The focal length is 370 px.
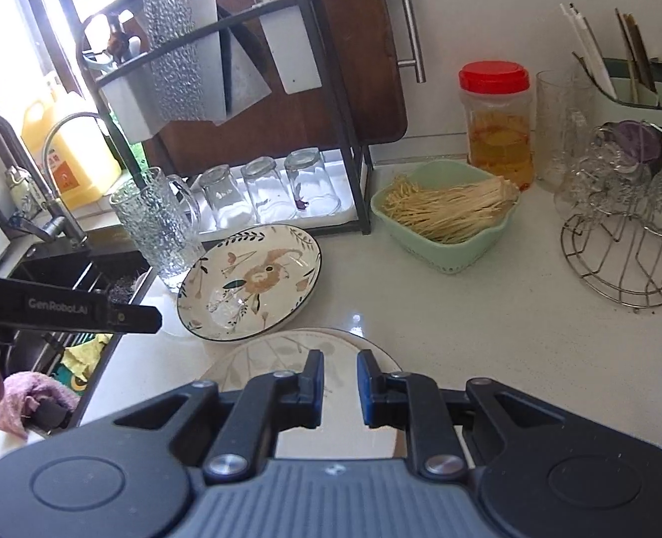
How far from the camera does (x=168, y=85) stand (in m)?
0.365

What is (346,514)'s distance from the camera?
0.044 meters

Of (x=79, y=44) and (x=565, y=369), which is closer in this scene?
(x=565, y=369)

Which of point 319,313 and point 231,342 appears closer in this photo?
point 231,342

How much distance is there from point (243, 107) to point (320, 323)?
0.857 ft

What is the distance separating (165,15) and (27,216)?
95.3 cm

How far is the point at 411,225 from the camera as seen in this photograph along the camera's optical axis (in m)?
0.392

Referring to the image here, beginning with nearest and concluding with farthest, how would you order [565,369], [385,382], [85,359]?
1. [385,382]
2. [565,369]
3. [85,359]

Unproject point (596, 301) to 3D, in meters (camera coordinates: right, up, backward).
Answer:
(0.269, -0.033, -0.302)

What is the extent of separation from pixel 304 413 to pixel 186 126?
0.500 meters

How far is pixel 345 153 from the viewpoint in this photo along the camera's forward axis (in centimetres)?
38.9

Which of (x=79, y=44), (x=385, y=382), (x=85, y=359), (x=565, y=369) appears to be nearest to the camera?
(x=385, y=382)

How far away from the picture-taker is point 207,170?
0.527m

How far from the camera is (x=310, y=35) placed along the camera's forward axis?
0.305 metres

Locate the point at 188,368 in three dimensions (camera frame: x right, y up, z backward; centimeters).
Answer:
(-15.9, -11.1, -37.8)

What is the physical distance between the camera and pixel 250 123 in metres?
0.477

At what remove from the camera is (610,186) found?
0.293 meters

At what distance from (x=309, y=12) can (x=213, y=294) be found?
1.122 feet

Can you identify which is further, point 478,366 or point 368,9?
point 368,9

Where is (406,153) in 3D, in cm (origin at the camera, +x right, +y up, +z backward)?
(11.9, 18.3, -55.5)

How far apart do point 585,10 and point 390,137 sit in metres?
0.352

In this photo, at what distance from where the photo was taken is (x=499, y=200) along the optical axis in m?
0.316

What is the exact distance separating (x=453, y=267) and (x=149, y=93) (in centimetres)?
40.8
